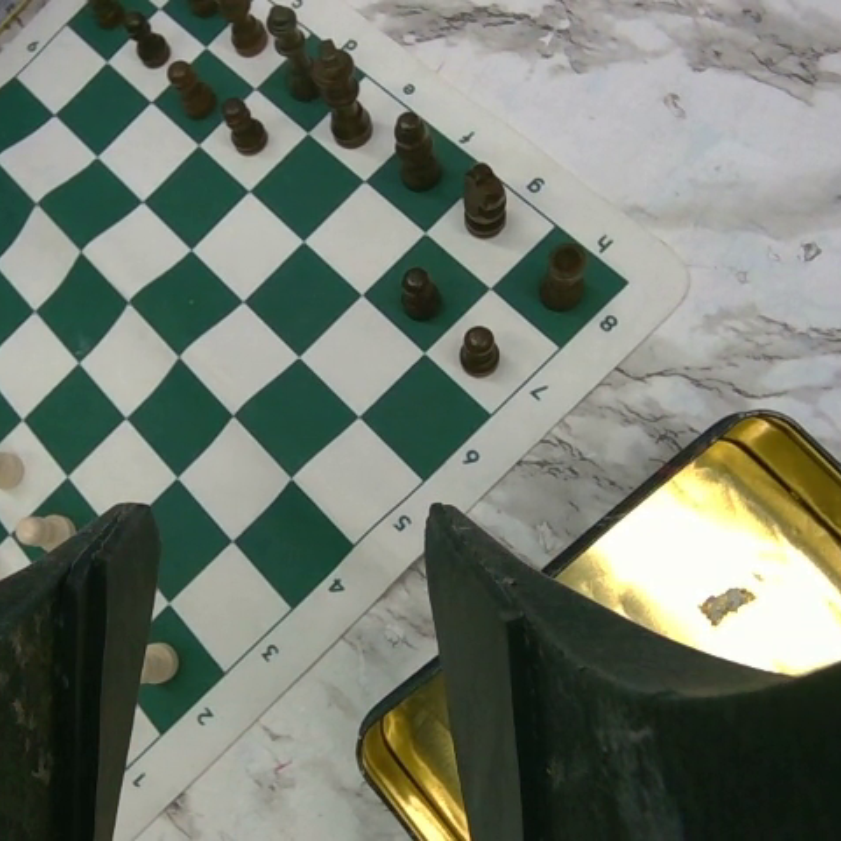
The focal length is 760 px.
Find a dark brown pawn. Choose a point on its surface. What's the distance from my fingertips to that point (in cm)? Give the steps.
Where the fingertips would meet: pixel (286, 521), depth ≈ 14.9 cm
Dark brown pawn: pixel (198, 100), depth ≈ 34.9 cm
Ahead = object depth - fingertip depth = 34.9 - 14.9 = 20.0 cm
Right of the fingertips ≈ -4.8 cm
Down from the fingertips ≈ -16.8 cm
Total distance = sqrt(ahead^2 + right^2 + down^2) = sqrt(20.0^2 + (-4.8)^2 + (-16.8)^2) = 26.6 cm
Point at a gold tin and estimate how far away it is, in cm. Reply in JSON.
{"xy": [750, 556], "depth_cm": 26.4}
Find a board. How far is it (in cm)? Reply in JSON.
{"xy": [137, 279], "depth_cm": 34.7}
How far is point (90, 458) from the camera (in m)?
0.335
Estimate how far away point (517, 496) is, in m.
0.290
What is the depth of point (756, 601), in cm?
26.1
